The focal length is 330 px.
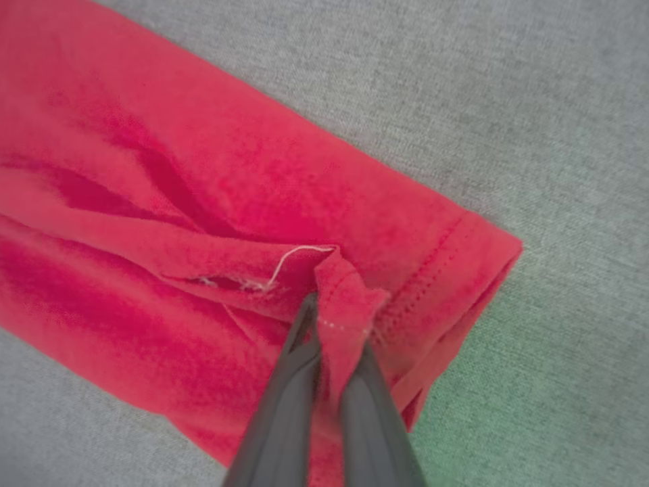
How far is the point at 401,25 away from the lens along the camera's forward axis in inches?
4.55

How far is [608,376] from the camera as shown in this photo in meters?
0.103

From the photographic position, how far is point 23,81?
0.424 feet

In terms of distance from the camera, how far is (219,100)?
115mm

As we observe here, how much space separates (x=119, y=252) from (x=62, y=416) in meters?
0.080

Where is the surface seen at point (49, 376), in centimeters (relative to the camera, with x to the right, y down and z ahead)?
(-11.3, 5.5, 13.3)

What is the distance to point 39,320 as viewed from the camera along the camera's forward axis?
4.85 inches

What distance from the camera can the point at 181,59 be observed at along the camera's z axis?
11.9 centimetres

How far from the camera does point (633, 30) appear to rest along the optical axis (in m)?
0.108

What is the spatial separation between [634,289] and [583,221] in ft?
0.087

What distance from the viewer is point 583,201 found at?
0.347 feet

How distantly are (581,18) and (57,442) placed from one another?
0.258 meters

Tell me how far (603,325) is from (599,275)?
1.6 cm

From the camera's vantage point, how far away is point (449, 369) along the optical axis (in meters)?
0.109

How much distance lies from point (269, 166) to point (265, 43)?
0.049 meters

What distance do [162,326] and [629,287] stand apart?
156 mm

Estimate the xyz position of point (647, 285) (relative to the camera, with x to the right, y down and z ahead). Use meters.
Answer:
(0.102, 0.013, 0.103)

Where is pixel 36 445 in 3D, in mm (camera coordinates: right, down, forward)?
(-124, 87, 137)
